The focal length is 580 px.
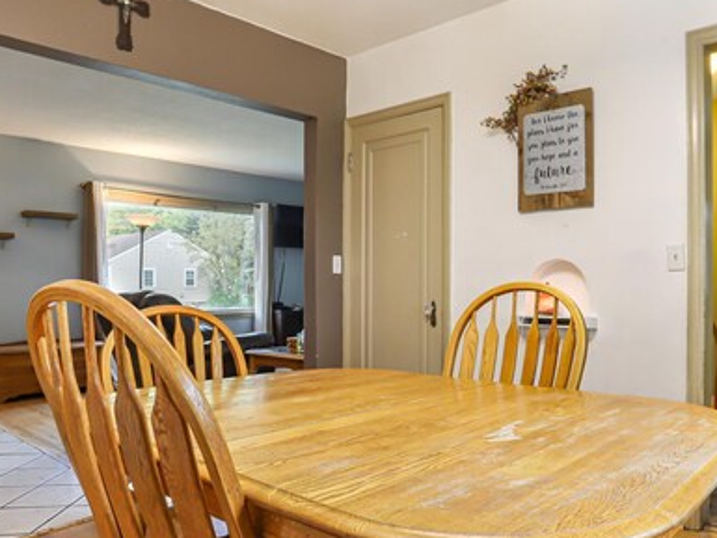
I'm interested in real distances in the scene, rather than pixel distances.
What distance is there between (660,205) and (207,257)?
5841 mm

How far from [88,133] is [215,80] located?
10.1ft

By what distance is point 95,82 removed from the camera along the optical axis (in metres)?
4.30

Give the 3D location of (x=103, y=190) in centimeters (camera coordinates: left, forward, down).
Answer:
(252, 612, -76)

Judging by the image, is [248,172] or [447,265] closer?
[447,265]

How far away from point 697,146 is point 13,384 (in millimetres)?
5251

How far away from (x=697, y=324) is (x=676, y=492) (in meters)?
1.79

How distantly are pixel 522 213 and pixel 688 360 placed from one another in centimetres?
101

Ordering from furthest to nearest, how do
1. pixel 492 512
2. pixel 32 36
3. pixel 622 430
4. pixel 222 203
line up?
pixel 222 203 > pixel 32 36 > pixel 622 430 > pixel 492 512

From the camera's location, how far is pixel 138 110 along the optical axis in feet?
16.2

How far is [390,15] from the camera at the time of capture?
10.3 ft

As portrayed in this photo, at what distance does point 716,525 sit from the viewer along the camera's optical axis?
220 cm

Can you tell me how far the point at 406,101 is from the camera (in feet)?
11.0

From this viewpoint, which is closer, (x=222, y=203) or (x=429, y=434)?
(x=429, y=434)

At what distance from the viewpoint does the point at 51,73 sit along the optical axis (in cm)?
416

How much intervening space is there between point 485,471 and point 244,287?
7.05 meters

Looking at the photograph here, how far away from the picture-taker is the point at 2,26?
97.2 inches

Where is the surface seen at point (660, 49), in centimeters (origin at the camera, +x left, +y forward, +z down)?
(-127, 240, -92)

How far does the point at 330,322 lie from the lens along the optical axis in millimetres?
3561

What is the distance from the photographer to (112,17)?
2.76 metres

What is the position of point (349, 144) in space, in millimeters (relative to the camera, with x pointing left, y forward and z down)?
(43, 3660, -759)

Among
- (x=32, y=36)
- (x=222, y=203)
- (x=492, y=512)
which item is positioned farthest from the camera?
(x=222, y=203)

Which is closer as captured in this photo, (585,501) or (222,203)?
(585,501)
